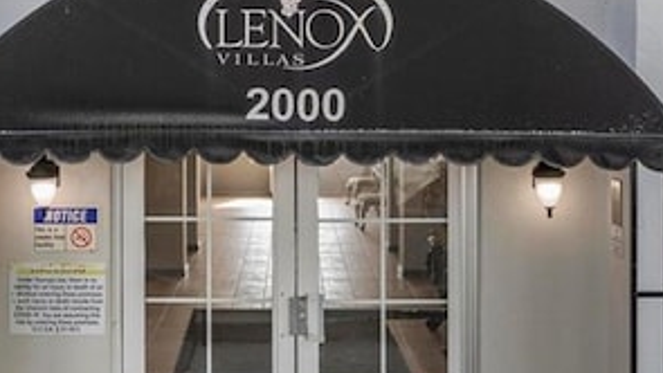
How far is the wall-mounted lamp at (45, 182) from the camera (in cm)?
752.3
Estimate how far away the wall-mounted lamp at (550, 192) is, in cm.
755.9
